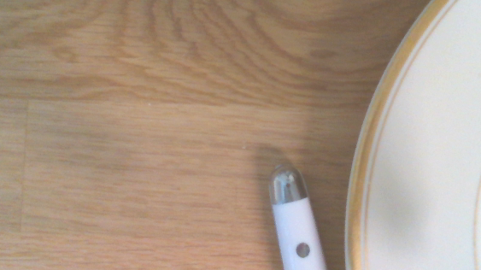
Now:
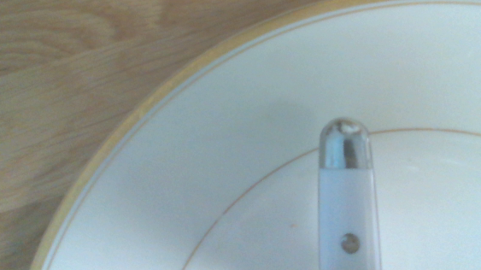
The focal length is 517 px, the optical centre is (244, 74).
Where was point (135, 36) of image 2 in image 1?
out of view
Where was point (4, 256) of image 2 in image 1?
[330, 14]
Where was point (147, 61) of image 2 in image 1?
out of view
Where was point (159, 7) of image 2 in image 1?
out of view
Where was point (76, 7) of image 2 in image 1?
out of view
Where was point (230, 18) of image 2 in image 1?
out of view
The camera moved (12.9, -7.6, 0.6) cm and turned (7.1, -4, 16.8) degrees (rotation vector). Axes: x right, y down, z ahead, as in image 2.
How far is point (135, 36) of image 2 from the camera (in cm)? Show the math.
In image 1: out of view, so can't triangulate
Estimated depth ≈ 18.7 cm
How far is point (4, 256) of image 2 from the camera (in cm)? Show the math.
In image 1: (330, 14)
Lens distortion: small
Without the rotation = (330, 14) rotated by (-7.1, 4, -16.8) degrees = (354, 49)
Shift in x = 354 - 4 = 350 px
Pixels from centre = 354 - 244 = 110 px
Depth = (focal length * move right - pixels from centre * move ahead) / shift = (517 * 12.9 - 110 * 0.6) / 350 = (6669.3 - 66) / 350 = 6603.3 / 350 = 18.9 cm
